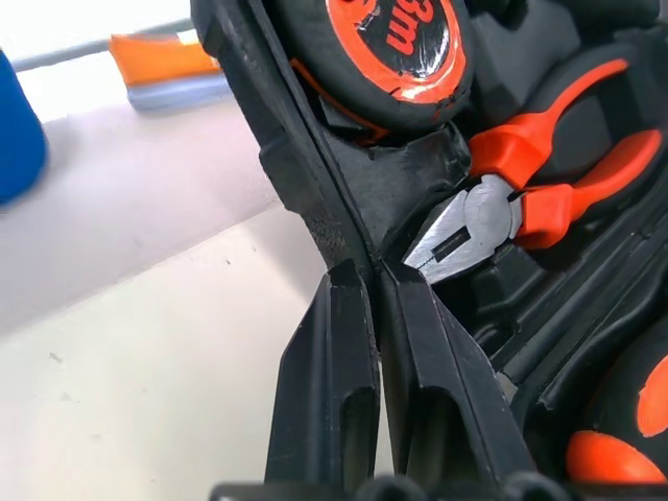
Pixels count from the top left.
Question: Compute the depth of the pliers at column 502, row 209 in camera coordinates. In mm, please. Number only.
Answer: 122

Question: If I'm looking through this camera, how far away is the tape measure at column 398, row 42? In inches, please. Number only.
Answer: 4.0

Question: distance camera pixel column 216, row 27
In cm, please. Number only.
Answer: 8.7

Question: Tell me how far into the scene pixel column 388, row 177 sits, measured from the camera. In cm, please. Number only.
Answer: 10.9

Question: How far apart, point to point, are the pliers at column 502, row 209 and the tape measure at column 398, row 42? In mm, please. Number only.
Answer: 56

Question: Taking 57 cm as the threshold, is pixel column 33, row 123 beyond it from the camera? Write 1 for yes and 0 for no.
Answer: 0

